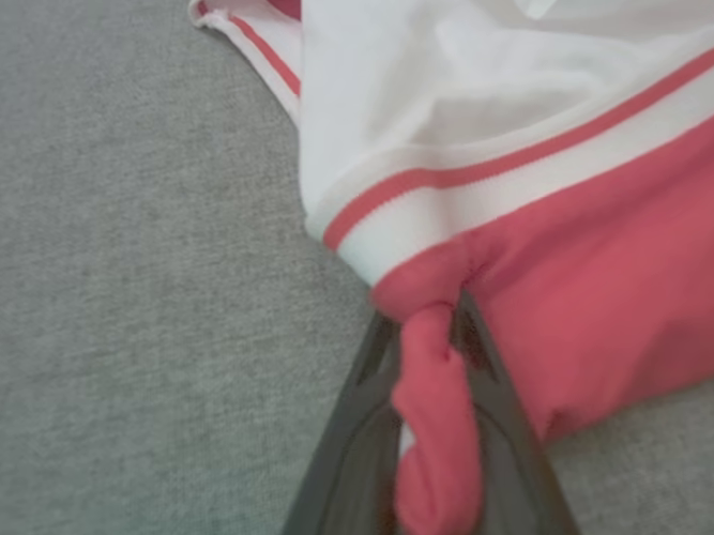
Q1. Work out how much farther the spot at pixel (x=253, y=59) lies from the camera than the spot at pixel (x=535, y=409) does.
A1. around 69 mm

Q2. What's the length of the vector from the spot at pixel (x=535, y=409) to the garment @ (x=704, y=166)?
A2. around 61 mm

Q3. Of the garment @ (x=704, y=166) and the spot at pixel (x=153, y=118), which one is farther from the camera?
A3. the spot at pixel (x=153, y=118)

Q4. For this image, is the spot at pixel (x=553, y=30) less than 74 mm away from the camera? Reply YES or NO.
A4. NO

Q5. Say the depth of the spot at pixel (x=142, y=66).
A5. around 159 mm

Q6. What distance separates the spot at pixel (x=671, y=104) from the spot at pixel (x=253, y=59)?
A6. around 109 mm

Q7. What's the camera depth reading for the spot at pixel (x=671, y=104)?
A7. around 102 mm

